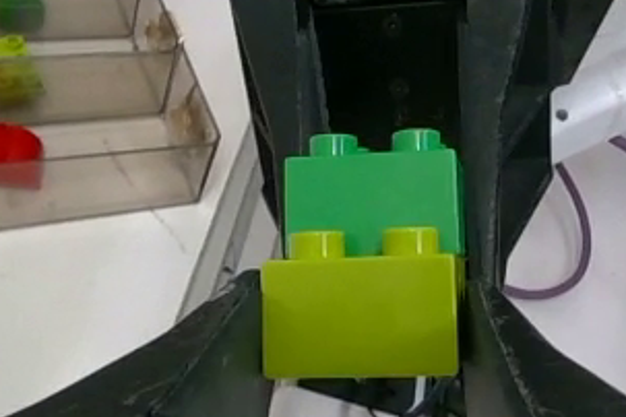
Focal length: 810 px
Sorting the dark green brick at column 19, row 5 and the yellow-green lego at column 372, row 314 by pixel x in descending order, which comes first, the yellow-green lego at column 372, row 314 or the dark green brick at column 19, row 5?
Options: the dark green brick | the yellow-green lego
=> the yellow-green lego
Moving the dark green brick at column 19, row 5 and the yellow-green lego at column 372, row 314 only sideways so that one eclipses the other as seen from the camera, which gets eclipsed, the yellow-green lego at column 372, row 314 or the dark green brick at column 19, row 5?
Options: the dark green brick | the yellow-green lego
=> the dark green brick
If the photo were rotated 180 degrees, would the yellow-green lego at column 372, row 314 be to the right or left of the dark green brick at column 19, row 5?
Options: right | left
=> left
If the robot collected items in top-down order as shown in the photo, which of the dark green brick at column 19, row 5 or the yellow-green lego at column 372, row 314 would be collected earlier?
Options: the dark green brick | the yellow-green lego
=> the dark green brick
